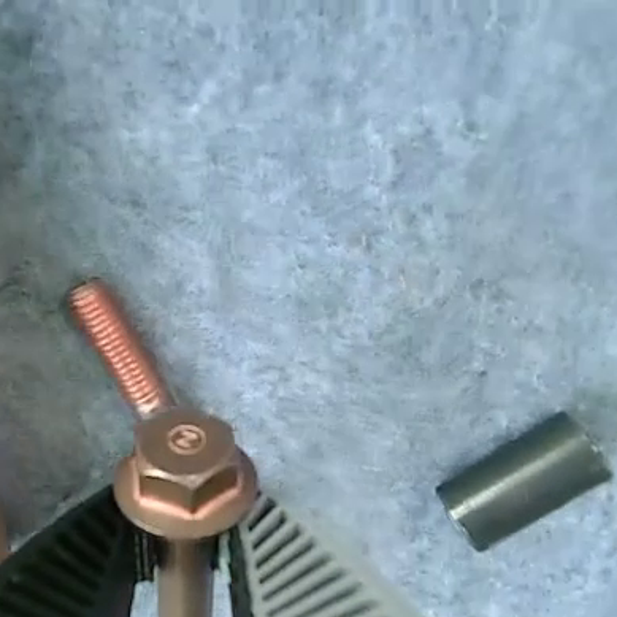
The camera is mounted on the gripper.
Q: In this image, is the dark sleeve narrower than 3 centimetres?
A: yes
Q: how big is the dark sleeve lengthwise
A: 3 centimetres
Q: Checking: how far is the dark sleeve from my camera right now?
A: 16 centimetres
